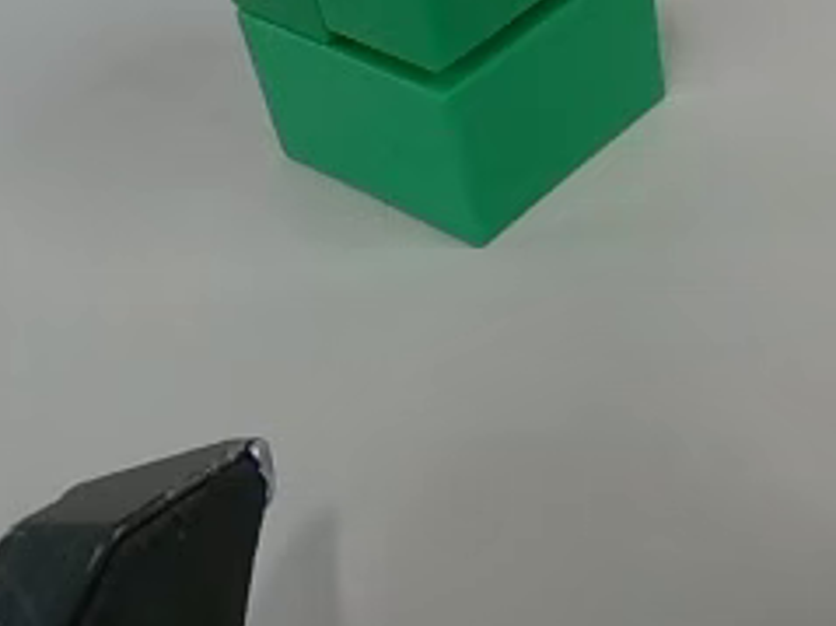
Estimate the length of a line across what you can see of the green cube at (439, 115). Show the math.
Actual span ≈ 4.2 cm
Opposite edges: (286, 144), (657, 75)
Span in pixels = √((657 − 286)² + (144 − 75)²) = 377 px
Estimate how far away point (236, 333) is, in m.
0.139
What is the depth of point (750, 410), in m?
0.121
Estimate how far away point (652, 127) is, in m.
0.153
